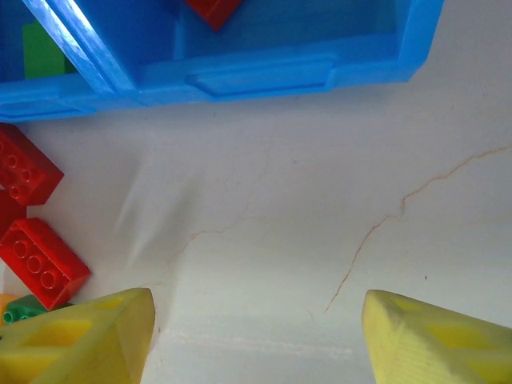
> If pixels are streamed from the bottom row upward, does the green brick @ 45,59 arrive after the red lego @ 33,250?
yes
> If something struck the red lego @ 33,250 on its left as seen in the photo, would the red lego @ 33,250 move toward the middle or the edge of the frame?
the middle
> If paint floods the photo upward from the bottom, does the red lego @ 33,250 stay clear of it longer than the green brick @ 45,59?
no
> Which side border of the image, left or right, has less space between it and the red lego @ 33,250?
left
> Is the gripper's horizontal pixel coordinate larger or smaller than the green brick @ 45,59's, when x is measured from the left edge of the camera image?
larger
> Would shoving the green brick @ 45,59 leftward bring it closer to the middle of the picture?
no
